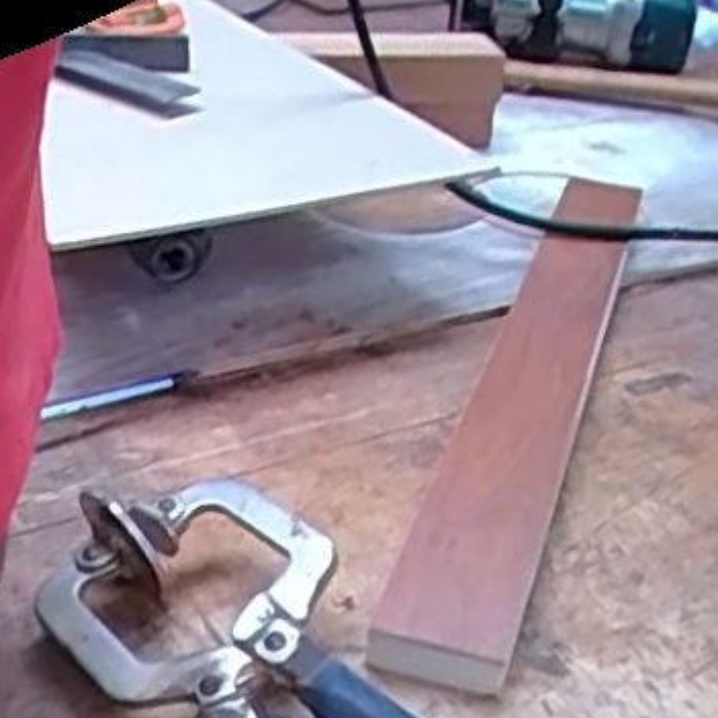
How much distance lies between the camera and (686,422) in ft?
1.742

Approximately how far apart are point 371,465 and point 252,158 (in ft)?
0.618

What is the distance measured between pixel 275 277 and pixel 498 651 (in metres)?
0.299

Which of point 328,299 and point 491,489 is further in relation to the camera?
point 328,299

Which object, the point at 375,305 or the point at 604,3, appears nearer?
the point at 375,305

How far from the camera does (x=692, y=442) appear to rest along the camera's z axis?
1.705 ft

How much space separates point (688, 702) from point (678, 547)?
0.083m

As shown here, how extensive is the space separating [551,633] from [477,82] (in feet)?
1.632

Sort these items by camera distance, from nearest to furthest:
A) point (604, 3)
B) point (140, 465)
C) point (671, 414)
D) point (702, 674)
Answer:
1. point (702, 674)
2. point (140, 465)
3. point (671, 414)
4. point (604, 3)

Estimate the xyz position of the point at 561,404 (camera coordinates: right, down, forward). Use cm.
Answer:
(8.7, 1.9, 50.1)

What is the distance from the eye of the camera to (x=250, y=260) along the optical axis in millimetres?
641

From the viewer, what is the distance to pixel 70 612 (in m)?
0.380

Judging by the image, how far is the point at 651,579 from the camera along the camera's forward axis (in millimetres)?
437

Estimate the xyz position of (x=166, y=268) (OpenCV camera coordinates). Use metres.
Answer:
(-0.094, -0.044, 0.583)

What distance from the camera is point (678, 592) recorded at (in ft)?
1.412

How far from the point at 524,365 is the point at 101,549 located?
0.213 m

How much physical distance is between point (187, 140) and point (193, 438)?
0.183 meters

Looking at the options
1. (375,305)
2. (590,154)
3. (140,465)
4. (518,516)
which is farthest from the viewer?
(590,154)

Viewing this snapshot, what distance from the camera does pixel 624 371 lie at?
22.58 inches

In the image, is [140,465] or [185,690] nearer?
[185,690]

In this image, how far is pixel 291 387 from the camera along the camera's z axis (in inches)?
21.35

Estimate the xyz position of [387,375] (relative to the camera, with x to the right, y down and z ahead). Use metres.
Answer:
(0.014, 0.008, 0.555)

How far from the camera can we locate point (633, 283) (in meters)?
0.651
